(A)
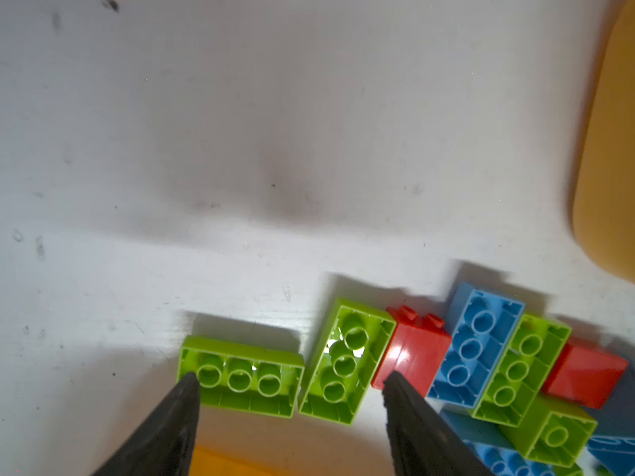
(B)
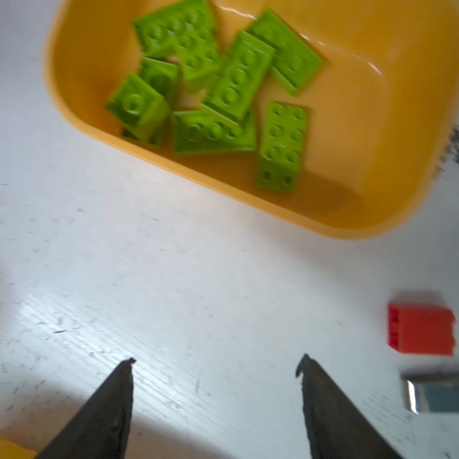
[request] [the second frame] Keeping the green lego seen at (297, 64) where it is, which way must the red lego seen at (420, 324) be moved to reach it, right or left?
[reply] left
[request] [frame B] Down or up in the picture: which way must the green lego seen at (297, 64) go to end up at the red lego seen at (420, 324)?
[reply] down
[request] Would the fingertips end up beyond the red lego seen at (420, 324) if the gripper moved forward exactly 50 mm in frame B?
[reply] no
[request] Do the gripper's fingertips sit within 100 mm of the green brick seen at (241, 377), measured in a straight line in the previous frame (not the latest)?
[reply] yes
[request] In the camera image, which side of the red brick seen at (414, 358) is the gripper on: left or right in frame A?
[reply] left
